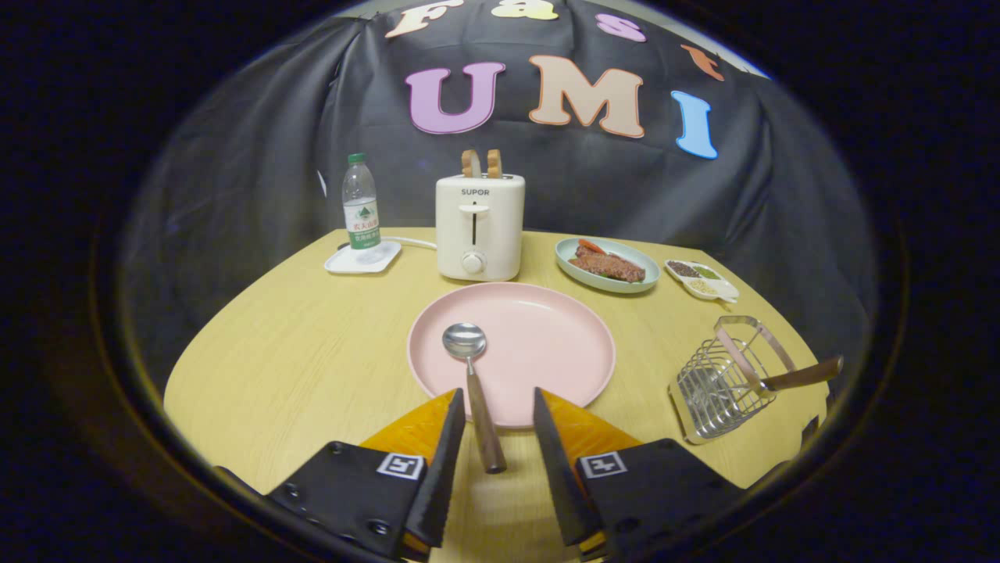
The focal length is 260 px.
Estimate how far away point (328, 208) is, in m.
0.691
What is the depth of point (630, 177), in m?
0.635
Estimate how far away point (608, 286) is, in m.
0.379
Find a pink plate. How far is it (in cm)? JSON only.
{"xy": [550, 342], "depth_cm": 27.3}
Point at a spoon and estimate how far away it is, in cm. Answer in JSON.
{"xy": [463, 337], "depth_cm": 25.9}
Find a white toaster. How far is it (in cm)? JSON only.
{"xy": [477, 202], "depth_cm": 31.2}
